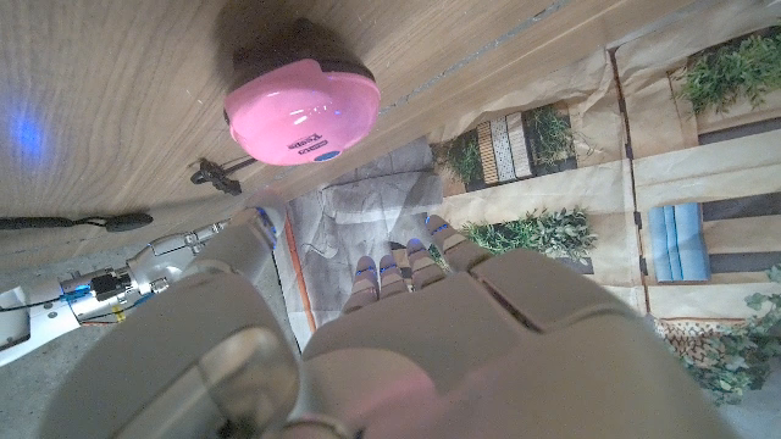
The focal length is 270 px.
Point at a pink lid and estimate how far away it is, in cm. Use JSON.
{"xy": [302, 110], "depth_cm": 17.2}
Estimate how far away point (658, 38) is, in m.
0.43
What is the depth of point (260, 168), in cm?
49.1
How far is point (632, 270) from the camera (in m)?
0.48
